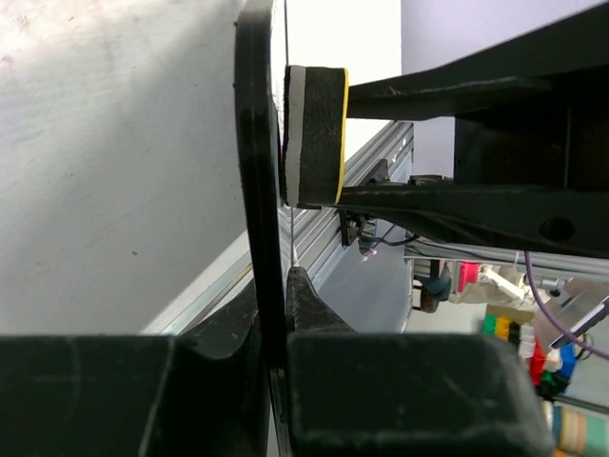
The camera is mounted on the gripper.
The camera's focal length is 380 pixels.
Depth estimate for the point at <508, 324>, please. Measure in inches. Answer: 117.3 inches
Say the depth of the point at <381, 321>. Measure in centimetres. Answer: 84.5 centimetres
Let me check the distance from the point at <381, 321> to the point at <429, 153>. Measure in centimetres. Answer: 39.2 centimetres
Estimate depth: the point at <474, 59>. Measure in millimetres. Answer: 115 millimetres
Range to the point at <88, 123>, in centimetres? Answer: 21.0 centimetres
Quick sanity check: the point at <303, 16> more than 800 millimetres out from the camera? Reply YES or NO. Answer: NO
